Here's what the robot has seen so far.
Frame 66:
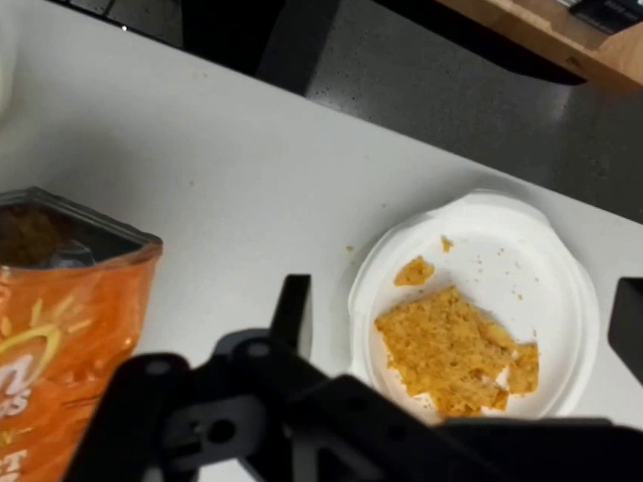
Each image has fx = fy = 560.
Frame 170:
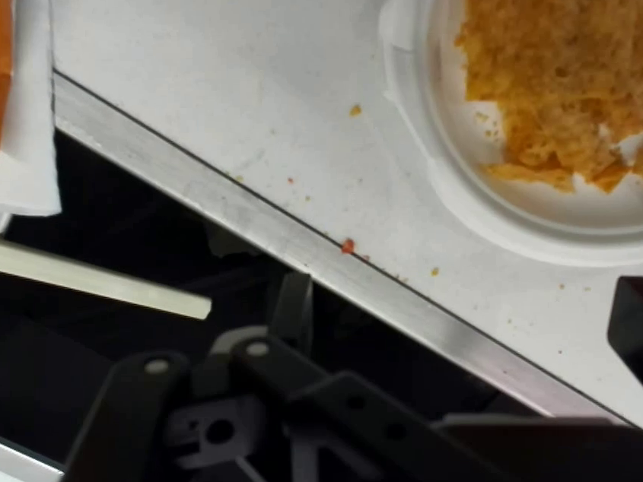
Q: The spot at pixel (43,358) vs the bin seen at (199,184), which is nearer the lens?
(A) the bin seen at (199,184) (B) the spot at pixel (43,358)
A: A
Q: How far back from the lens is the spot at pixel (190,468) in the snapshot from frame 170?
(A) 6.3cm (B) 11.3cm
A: B
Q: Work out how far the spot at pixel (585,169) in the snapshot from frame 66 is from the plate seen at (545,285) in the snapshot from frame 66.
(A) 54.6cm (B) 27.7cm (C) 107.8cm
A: C
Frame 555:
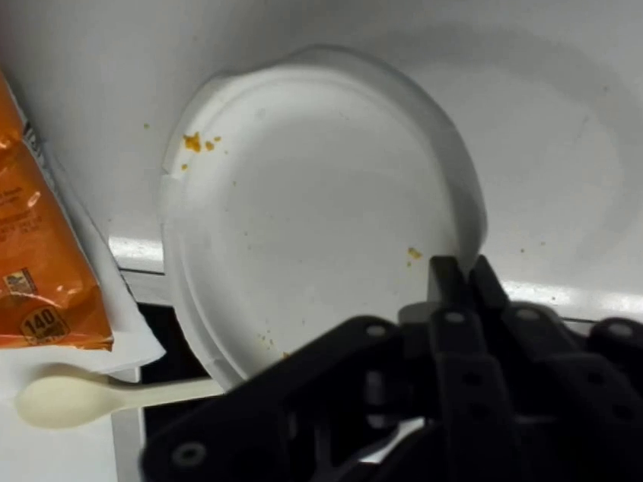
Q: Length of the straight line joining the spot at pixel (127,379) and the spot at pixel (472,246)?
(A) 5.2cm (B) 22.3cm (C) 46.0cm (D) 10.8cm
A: B
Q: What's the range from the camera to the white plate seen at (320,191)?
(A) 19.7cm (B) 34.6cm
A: A
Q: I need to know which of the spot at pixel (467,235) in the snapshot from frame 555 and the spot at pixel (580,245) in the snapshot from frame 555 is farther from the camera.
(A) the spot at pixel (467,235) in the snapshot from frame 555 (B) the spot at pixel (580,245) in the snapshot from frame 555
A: B
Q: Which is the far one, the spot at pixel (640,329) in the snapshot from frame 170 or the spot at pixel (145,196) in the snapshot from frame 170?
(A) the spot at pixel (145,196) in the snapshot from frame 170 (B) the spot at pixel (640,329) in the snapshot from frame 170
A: A
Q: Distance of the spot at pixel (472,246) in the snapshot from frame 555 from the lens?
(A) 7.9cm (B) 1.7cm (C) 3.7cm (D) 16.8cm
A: D
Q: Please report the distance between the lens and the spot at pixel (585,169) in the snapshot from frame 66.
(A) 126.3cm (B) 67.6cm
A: A
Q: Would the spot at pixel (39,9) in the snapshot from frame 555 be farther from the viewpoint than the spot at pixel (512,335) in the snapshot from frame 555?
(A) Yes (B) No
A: A
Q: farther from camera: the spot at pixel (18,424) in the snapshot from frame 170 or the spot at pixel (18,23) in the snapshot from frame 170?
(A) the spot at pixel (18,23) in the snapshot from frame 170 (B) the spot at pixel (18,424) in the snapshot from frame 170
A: B
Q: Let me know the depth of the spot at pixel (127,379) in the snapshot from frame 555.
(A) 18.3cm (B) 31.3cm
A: B
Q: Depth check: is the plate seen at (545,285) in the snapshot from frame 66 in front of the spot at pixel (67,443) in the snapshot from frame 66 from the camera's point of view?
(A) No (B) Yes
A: A
